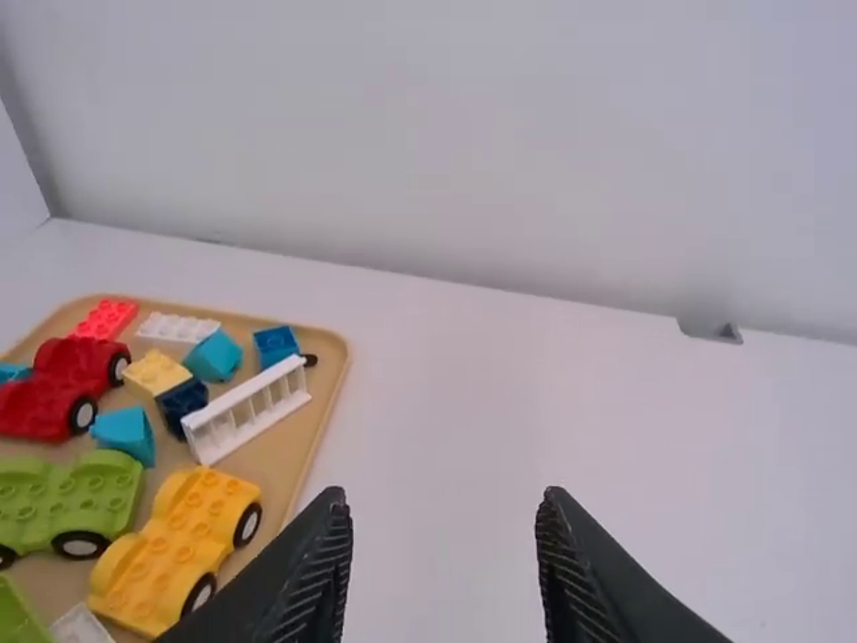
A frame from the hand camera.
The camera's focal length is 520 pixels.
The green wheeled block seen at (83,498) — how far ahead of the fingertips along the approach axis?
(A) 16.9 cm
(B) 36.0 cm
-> A
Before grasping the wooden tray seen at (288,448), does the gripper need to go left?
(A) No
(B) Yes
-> B
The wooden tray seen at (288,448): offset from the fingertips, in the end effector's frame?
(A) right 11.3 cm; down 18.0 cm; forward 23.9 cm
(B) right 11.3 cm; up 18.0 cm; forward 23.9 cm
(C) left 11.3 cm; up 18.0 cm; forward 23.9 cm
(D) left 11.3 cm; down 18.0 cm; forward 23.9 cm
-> D
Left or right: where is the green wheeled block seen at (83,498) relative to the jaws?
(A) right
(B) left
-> B
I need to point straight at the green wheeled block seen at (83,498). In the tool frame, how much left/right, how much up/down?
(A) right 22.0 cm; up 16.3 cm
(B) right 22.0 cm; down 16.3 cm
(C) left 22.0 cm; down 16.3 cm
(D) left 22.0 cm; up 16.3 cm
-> C
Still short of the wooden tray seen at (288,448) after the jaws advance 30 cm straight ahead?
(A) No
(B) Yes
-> A
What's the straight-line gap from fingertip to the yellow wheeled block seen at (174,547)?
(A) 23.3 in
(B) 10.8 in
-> B
